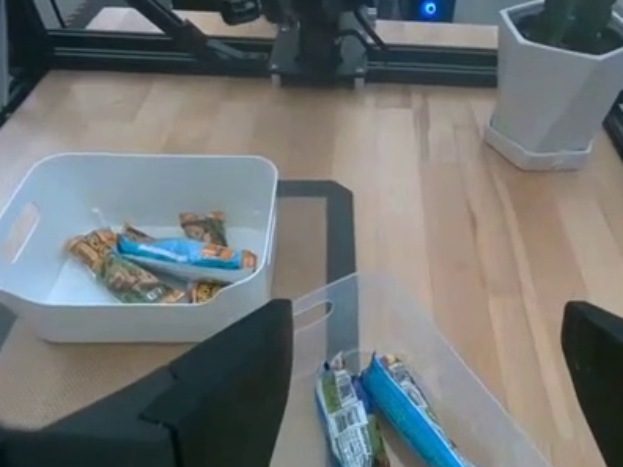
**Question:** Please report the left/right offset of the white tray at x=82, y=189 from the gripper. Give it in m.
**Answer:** Something like 0.273 m to the left.

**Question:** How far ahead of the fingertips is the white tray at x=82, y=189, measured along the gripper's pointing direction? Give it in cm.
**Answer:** It's 33.7 cm.

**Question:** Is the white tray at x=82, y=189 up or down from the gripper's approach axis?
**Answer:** It's down in the gripper's frame.

